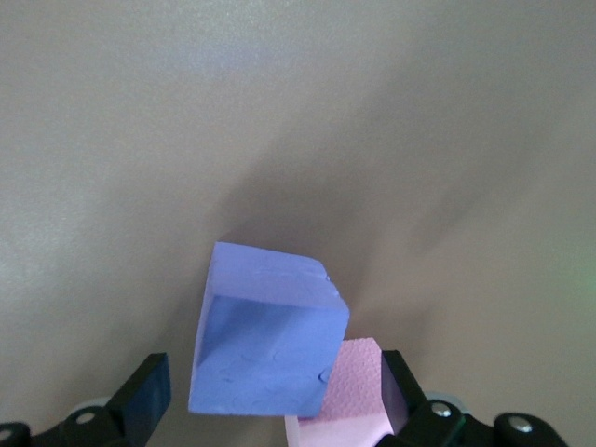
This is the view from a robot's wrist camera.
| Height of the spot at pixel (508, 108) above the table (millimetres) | 0 |
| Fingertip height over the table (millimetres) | 50 |
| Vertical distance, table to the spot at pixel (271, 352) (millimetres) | 63 |
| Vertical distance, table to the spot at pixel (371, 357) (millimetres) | 20 |
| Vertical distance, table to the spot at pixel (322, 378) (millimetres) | 63 |
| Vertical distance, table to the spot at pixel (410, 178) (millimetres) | 0 |
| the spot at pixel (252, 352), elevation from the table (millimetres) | 63 |
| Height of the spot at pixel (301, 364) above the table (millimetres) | 63 |
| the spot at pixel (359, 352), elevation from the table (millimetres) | 15 |
